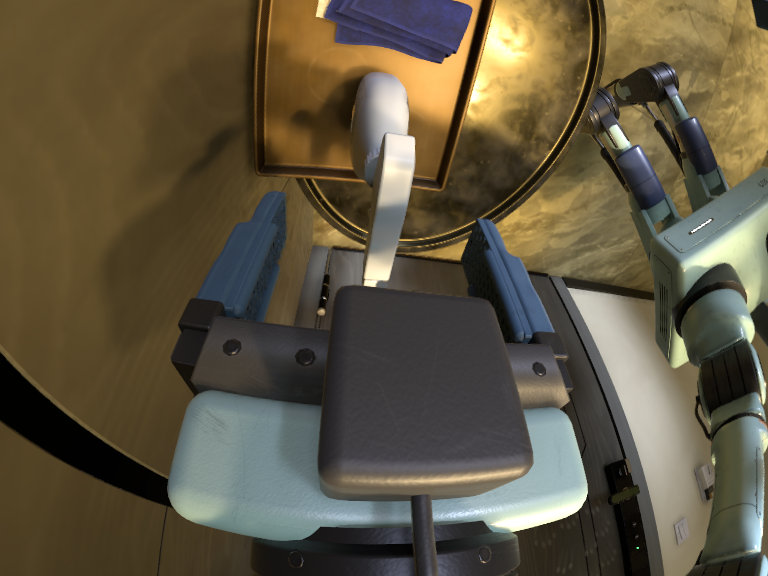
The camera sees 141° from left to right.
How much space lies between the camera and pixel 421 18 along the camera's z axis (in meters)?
0.248

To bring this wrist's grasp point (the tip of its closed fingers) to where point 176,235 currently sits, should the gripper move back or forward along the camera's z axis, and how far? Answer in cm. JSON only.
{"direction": "forward", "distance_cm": 5.9}

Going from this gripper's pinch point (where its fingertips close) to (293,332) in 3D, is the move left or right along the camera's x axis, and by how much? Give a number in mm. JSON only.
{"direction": "left", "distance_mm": 20}

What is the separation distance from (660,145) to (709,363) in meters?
1.115

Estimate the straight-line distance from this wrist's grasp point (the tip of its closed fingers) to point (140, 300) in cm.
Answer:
17.3

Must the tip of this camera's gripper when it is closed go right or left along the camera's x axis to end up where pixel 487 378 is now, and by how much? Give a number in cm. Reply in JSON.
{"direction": "right", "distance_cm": 1.8}

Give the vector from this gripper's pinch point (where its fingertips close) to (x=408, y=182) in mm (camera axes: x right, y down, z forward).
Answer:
(16, -30, 19)

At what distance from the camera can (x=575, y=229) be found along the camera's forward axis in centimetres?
114.4

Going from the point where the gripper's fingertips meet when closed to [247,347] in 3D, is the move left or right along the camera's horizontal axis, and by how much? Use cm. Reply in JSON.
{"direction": "left", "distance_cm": 3.0}

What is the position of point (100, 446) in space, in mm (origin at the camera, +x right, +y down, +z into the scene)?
(-222, 124, 150)

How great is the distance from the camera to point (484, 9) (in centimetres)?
24.3

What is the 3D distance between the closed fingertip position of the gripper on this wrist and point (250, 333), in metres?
0.100

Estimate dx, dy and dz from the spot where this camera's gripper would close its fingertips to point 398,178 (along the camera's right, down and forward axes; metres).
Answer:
(0.010, -0.032, 0.017)

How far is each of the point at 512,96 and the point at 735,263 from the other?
18.50 inches

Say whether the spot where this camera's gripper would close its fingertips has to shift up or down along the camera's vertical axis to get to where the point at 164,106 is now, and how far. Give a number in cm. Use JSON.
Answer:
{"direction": "up", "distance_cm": 9.6}

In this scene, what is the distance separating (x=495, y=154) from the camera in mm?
391

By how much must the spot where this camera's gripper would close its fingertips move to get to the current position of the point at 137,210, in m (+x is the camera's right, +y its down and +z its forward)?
(-0.159, -0.020, 0.001)

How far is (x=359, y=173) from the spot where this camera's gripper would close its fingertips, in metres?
0.146

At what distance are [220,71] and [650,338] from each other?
181.1cm

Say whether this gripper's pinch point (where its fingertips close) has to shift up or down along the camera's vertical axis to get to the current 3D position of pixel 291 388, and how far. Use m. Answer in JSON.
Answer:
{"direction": "down", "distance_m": 0.053}
